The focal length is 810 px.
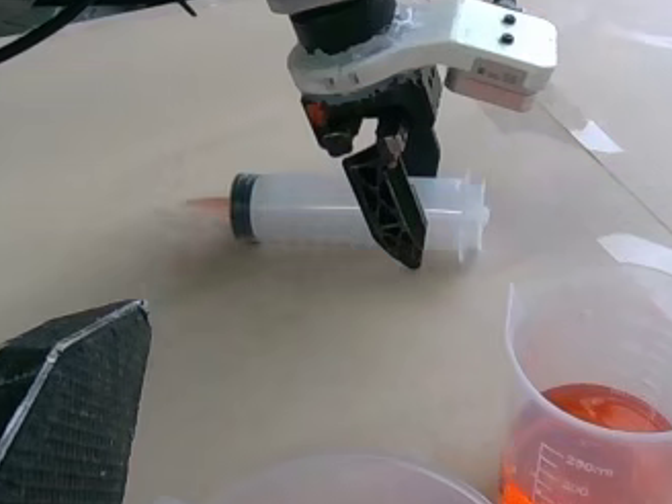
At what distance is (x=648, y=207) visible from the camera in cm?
42.9

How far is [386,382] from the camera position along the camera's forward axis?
1.157 feet

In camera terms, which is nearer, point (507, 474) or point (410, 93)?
point (507, 474)

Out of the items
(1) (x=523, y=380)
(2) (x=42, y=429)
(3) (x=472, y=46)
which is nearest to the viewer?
(2) (x=42, y=429)

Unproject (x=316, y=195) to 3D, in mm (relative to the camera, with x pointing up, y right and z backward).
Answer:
(28, -10, -412)

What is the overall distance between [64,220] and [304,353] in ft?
0.583

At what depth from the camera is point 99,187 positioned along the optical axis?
48.2 cm

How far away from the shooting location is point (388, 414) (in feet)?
1.111

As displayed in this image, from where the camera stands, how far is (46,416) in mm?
71

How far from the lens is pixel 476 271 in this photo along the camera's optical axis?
0.402 meters

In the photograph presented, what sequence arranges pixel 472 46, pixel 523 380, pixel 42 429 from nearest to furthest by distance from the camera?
pixel 42 429 < pixel 523 380 < pixel 472 46

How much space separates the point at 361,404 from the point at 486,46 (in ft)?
0.522

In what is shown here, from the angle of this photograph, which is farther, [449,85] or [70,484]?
[449,85]

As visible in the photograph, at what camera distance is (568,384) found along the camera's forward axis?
29.6 centimetres

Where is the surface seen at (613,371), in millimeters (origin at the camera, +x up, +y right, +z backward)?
(-44, 101, -294)

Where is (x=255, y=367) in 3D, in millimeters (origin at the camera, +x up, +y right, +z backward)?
(-53, -37, -365)

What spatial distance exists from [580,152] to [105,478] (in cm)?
43.1

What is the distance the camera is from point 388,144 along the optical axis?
355 mm

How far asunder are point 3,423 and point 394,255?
330mm

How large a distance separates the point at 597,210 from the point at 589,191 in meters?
0.017

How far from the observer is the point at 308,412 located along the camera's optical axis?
0.343 meters

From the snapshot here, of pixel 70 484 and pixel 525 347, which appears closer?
pixel 70 484

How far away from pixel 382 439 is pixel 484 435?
4.2 centimetres
